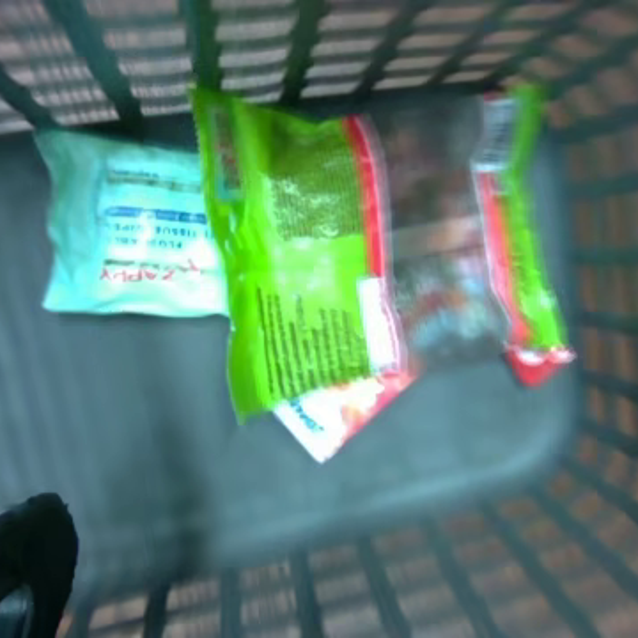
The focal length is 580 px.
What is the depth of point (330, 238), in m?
0.246
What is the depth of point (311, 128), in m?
0.252
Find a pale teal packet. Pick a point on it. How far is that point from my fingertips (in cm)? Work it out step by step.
Where the fingertips would meet: at (365, 524), depth ≈ 9.5 cm
Pale teal packet: at (135, 264), depth ≈ 25.2 cm
Forward = object depth − fingertip depth = 25.2 − 9.5 = 15.7 cm
Right of the fingertips ≈ -10.3 cm
Down from the fingertips ≈ -5.8 cm
Straight-line distance = √(forward² + right² + down²) = √(15.7² + (-10.3)² + (-5.8)²) = 19.7 cm
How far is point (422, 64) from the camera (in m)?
0.246
